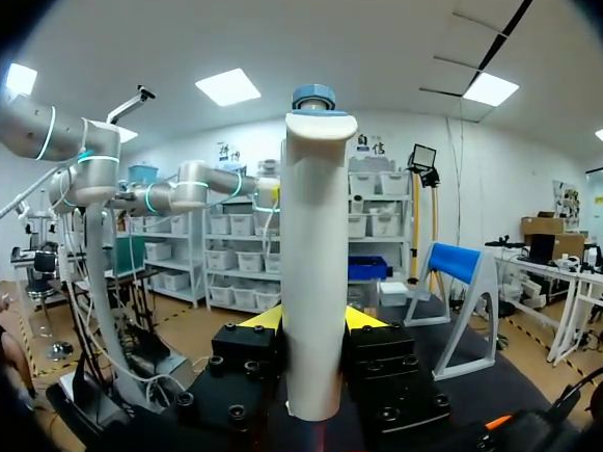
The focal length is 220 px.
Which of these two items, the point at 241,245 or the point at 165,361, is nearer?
the point at 165,361

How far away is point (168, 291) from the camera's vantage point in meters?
2.69

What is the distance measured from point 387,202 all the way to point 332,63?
1588 mm

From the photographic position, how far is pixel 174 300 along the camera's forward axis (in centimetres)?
266.7

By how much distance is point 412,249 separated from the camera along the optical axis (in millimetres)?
1895

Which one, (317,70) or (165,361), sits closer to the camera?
(165,361)

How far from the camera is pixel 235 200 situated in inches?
95.37

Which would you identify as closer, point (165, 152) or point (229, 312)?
point (229, 312)

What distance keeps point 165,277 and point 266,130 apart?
2625 mm

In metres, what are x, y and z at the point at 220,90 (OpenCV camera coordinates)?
(-0.959, -1.553, 2.064)

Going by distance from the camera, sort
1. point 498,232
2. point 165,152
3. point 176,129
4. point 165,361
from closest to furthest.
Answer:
point 165,361, point 498,232, point 176,129, point 165,152

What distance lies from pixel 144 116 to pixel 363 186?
129.26 inches

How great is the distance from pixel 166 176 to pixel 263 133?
198.3 cm

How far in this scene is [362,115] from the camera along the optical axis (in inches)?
102.45

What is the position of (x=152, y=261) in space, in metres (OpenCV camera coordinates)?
(-2.320, 0.533, 2.786)

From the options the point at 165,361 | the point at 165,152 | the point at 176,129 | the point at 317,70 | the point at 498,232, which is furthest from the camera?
the point at 165,152

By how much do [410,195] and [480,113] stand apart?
1.88 m

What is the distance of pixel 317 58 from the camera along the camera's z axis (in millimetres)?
1663

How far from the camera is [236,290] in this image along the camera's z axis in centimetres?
236.2

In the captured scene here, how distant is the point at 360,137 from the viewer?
2.61 m

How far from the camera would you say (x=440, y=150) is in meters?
2.36

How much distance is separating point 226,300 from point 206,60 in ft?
8.70

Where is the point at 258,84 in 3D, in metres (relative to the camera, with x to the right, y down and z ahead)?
(-0.512, -1.617, 2.111)
